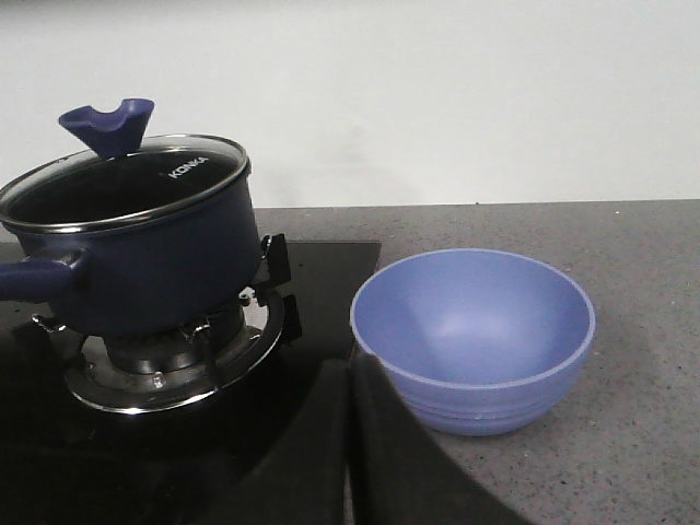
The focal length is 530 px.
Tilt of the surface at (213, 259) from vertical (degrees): 3
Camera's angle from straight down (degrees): 60
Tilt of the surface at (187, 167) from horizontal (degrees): 10
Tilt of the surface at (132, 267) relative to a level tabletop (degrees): 88
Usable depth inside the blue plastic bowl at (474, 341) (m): 0.066
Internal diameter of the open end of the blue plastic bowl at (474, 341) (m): 0.144
